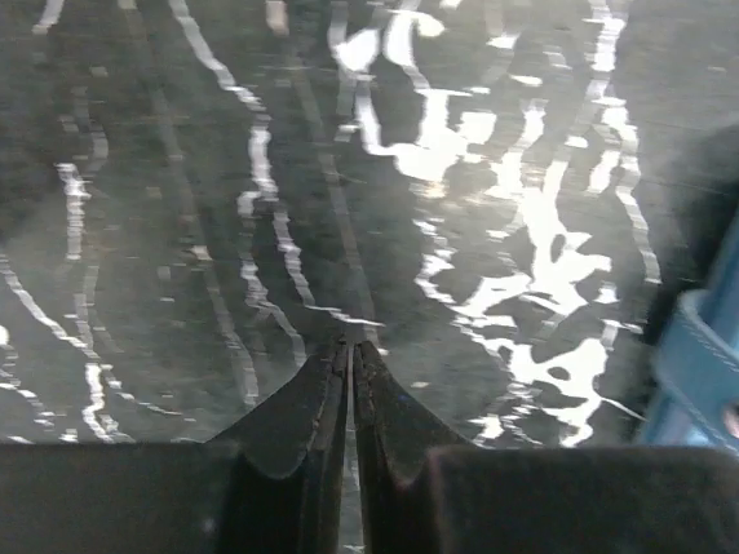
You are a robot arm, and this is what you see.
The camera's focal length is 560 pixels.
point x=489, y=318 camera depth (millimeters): 164
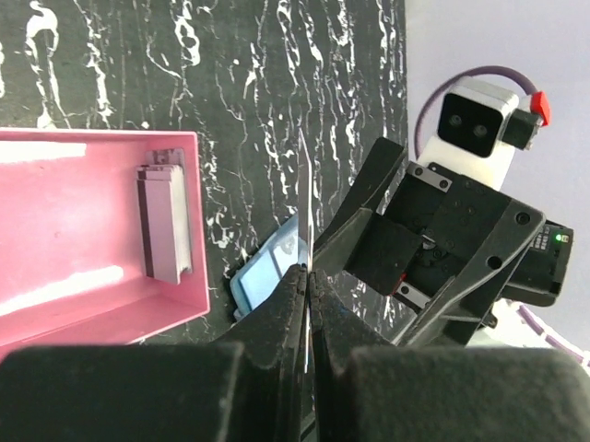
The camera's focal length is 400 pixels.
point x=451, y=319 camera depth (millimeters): 250
